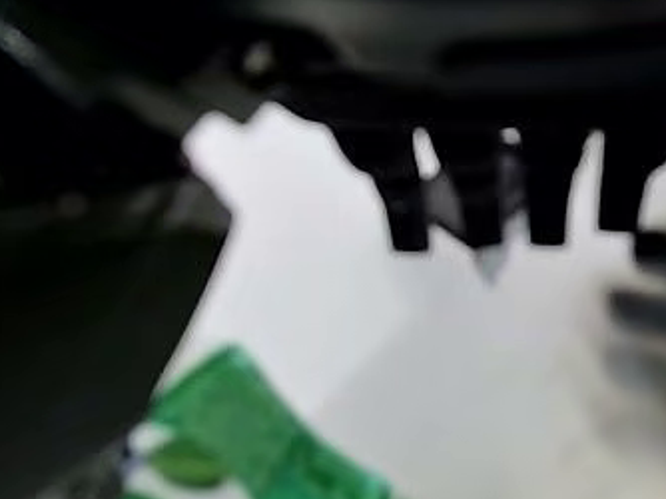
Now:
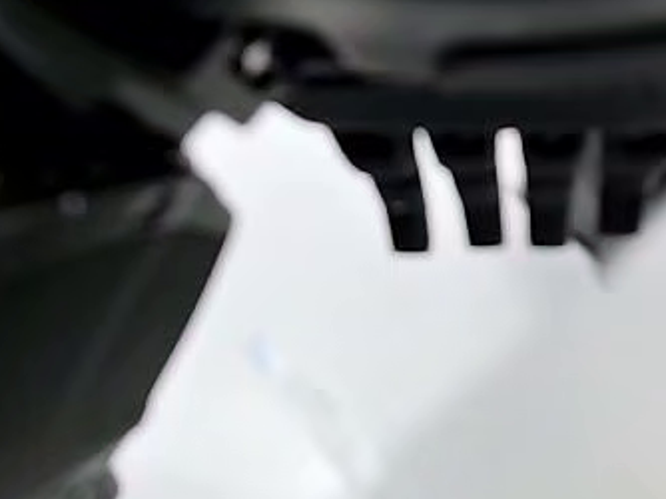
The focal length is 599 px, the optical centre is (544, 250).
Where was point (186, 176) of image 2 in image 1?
on the gripper
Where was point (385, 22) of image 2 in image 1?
on the gripper
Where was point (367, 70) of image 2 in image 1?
on the gripper
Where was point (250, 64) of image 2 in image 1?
on the gripper
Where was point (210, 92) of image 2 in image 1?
on the gripper
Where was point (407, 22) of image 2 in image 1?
on the gripper
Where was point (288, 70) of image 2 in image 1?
on the gripper
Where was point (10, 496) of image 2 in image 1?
on the gripper
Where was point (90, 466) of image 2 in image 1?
on the gripper
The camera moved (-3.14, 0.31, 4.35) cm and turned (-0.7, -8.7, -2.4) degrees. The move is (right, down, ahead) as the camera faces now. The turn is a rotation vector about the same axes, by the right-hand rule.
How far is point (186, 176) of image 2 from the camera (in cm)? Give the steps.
Same point in image 1: it moves with the camera, so can't triangulate
Depth ≈ 6.6 cm
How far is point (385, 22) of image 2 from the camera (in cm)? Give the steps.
Same point in image 1: it moves with the camera, so can't triangulate
Depth ≈ 5.2 cm
